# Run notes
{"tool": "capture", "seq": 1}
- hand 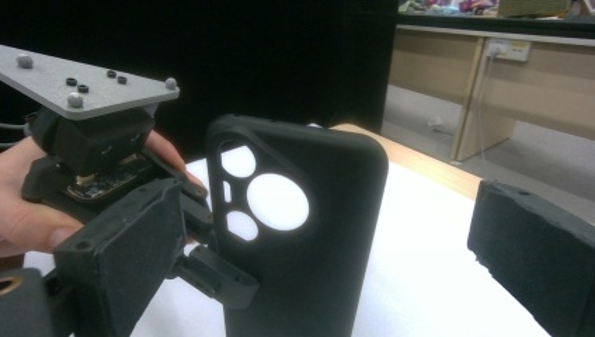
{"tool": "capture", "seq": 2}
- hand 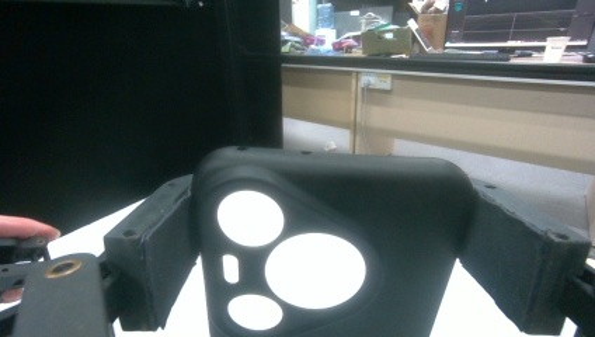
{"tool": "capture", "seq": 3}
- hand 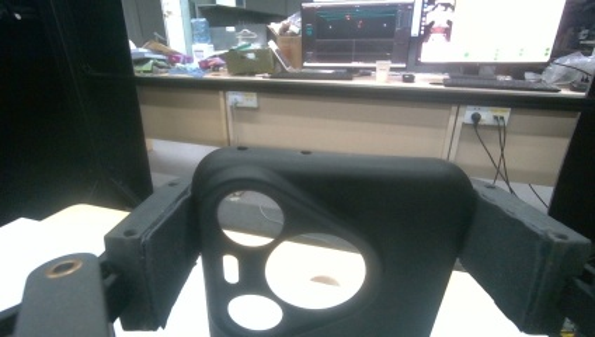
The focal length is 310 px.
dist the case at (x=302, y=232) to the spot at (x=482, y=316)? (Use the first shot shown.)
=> 233 mm
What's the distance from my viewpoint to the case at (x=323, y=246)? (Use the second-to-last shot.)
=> 83 mm
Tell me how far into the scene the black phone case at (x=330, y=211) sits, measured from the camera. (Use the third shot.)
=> 81 mm
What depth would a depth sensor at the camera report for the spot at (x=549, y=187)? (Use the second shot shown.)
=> 1799 mm
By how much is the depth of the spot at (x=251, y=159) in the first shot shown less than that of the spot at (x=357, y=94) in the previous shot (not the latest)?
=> 1582 mm
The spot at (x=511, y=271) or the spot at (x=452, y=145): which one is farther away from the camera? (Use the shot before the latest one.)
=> the spot at (x=452, y=145)
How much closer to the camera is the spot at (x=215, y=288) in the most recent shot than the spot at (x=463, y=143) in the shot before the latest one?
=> 1411 mm
